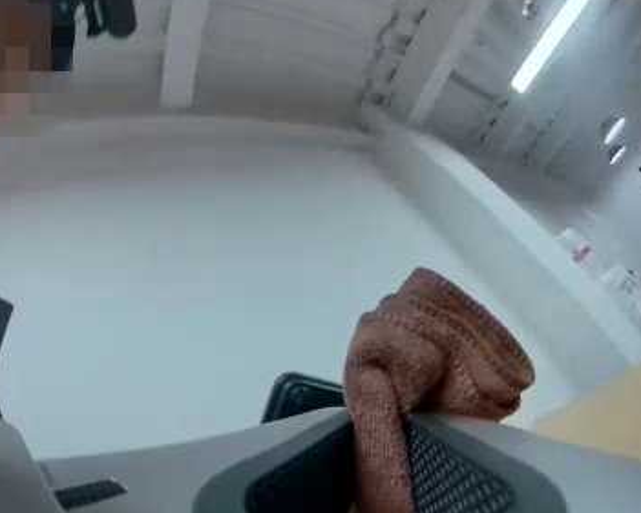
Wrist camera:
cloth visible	True.
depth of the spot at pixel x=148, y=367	63.2 centimeters.
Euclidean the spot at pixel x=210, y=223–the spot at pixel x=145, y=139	65.4 centimeters.
